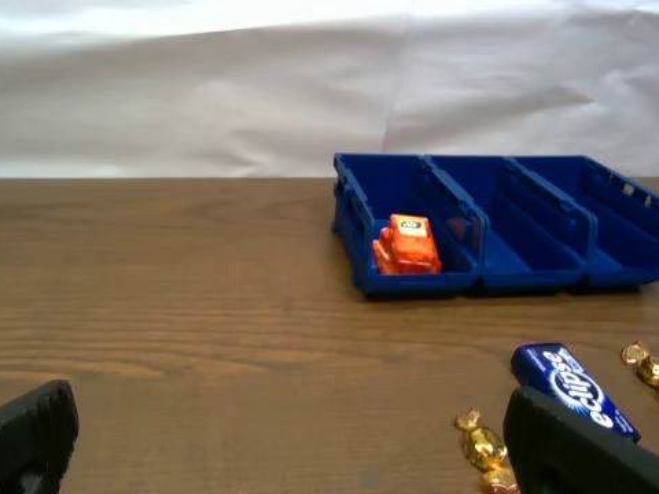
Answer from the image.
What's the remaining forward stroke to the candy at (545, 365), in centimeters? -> 17.6 centimeters
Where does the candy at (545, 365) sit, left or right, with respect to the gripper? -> Right
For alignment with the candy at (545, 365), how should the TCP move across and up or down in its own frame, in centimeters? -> Right 17.0 centimeters, down 13.3 centimeters
